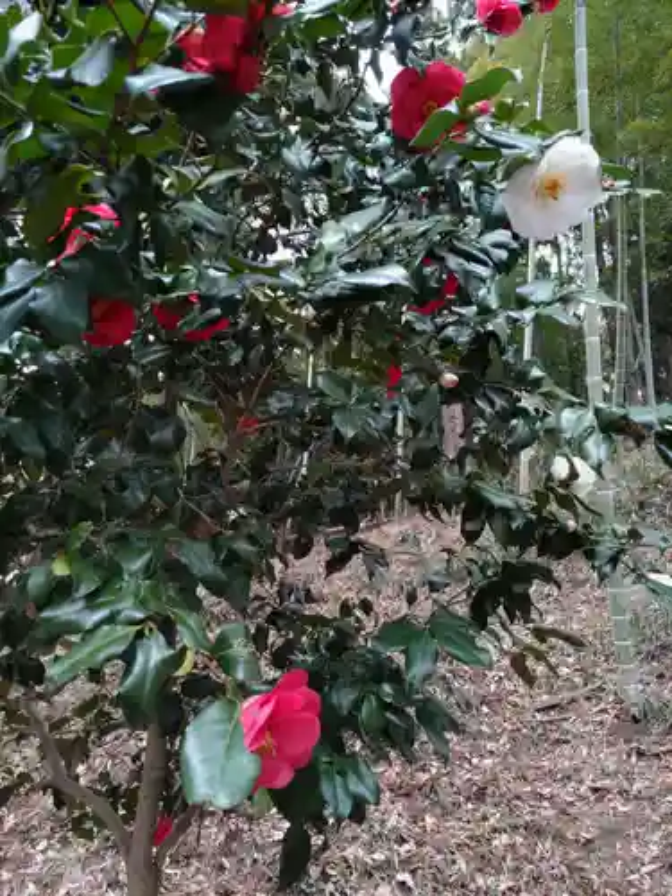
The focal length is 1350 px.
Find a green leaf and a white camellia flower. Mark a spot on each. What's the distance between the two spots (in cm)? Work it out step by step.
Green leaf: at (217, 758), depth ~ 83.9 cm
White camellia flower: at (554, 190), depth ~ 106.3 cm
Offset in the image plane ~ 46.7 cm
Depth offset = 106.3 - 83.9 = 22.4 cm
Distance = sqrt(offset in the image plane**2 + depth offset**2) = sqrt(46.7**2 + 22.4**2) = 51.8 cm
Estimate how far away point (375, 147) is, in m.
1.247
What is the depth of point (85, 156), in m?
0.914
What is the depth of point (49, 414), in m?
1.011
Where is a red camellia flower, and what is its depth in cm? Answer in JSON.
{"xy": [282, 728], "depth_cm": 90.9}
